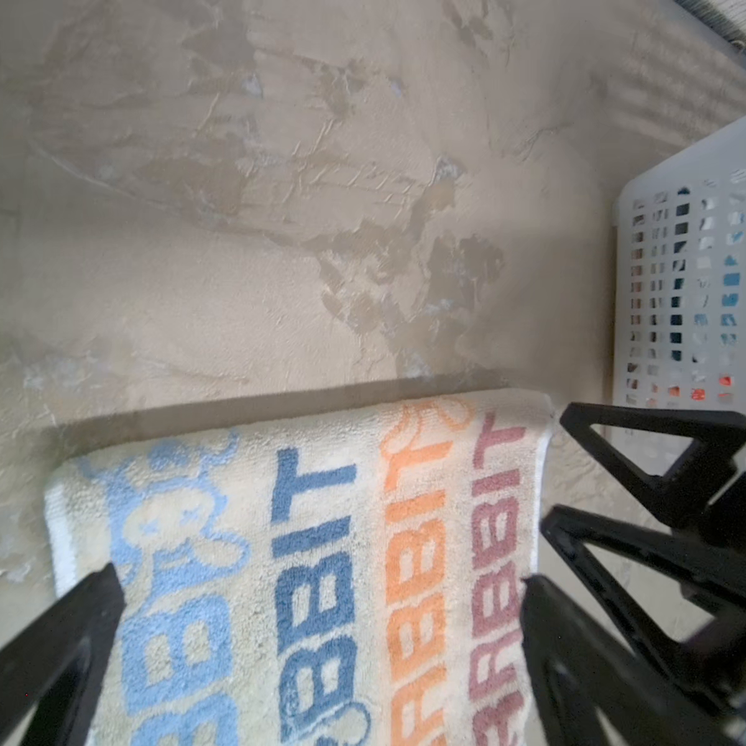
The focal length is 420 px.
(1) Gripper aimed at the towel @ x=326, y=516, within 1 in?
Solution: No.
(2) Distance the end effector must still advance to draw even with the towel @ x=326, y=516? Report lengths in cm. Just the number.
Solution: 8.7
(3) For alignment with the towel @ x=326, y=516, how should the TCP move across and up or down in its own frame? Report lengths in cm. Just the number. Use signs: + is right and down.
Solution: (0.5, 6.5)
